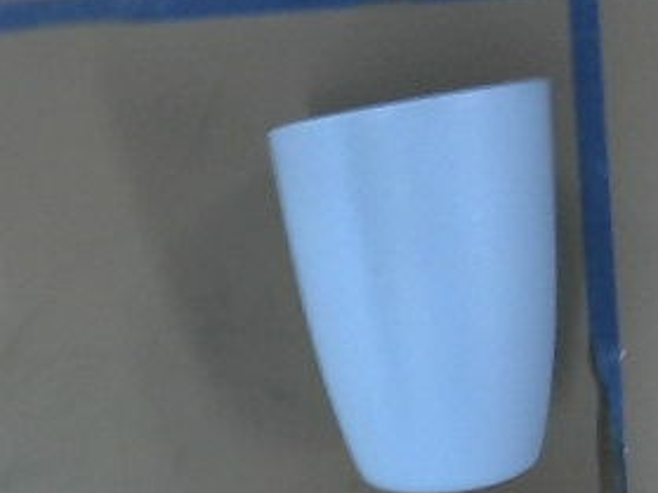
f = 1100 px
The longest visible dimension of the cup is 0.106 metres.
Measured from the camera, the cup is 0.282 metres away.
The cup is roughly 0.068 metres across.
